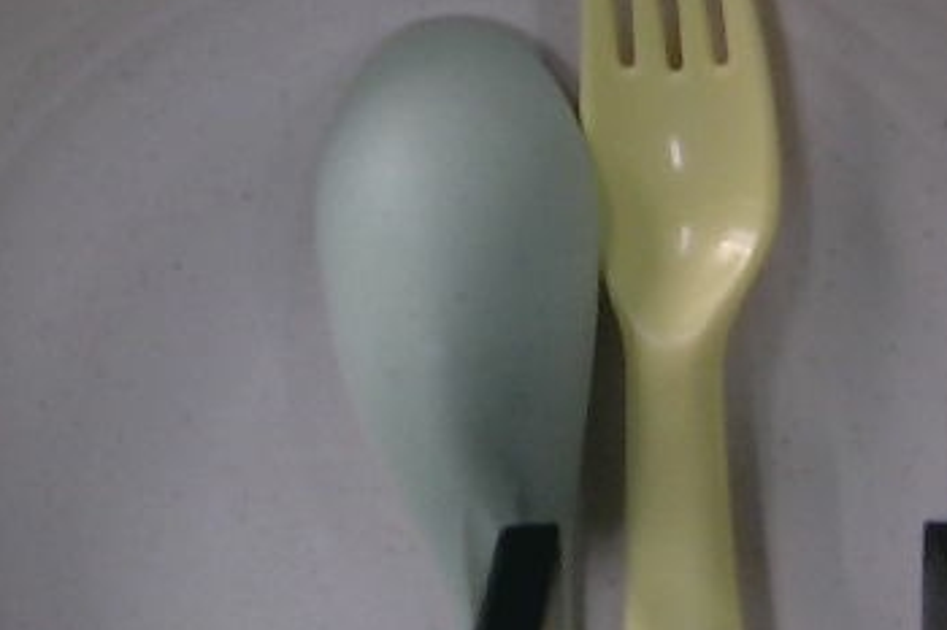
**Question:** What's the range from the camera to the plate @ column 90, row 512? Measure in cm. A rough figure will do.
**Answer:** 17

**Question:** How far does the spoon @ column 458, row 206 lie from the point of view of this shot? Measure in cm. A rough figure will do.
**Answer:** 15

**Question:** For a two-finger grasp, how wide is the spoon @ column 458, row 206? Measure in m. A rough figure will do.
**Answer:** 0.03

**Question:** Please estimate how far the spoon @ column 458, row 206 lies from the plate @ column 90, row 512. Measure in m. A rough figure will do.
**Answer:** 0.07

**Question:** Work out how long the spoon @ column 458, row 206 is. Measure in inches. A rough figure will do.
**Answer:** 3

